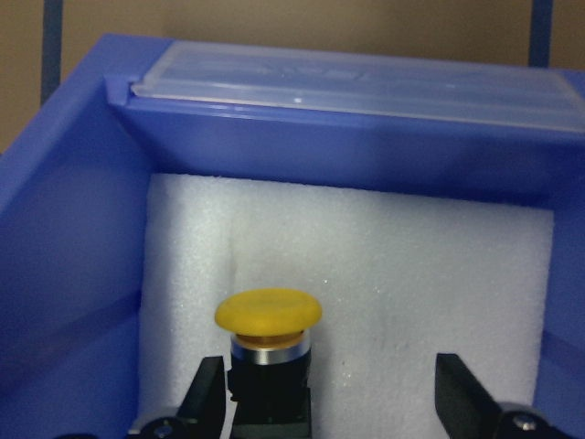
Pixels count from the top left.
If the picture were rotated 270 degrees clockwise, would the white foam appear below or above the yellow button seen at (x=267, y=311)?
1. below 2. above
2
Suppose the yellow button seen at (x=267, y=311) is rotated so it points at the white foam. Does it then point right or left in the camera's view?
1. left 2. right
2
